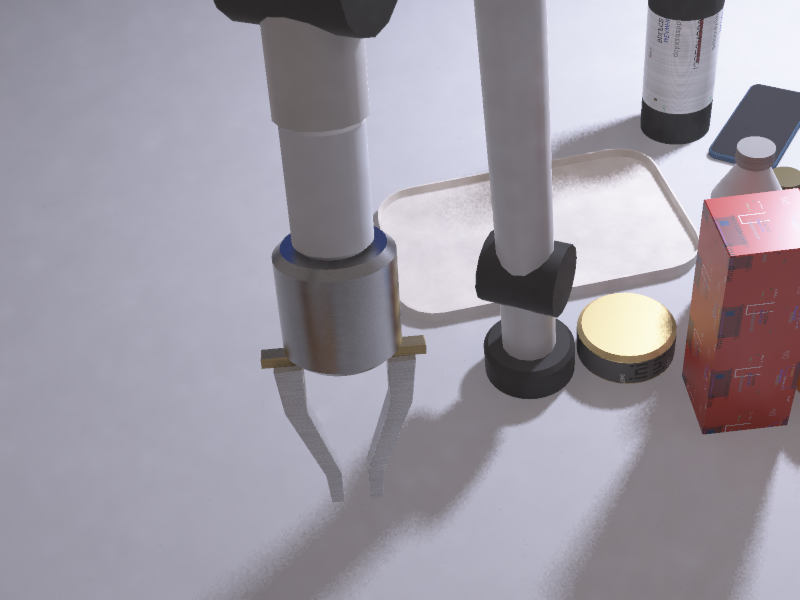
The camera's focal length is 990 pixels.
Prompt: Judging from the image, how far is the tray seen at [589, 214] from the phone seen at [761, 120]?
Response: 24.4 centimeters

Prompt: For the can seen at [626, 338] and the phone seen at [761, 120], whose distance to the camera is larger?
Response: the phone

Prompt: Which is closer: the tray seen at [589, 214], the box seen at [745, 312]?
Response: the box

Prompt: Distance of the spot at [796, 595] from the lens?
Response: 69.7 centimeters

